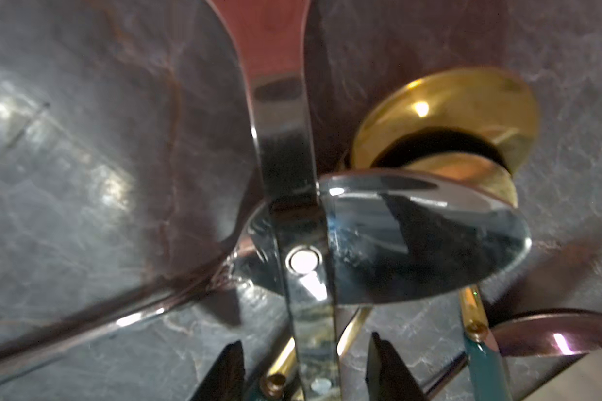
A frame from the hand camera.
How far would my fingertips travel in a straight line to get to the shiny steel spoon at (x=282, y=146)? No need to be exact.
6 cm
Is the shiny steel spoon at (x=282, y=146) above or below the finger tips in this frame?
above
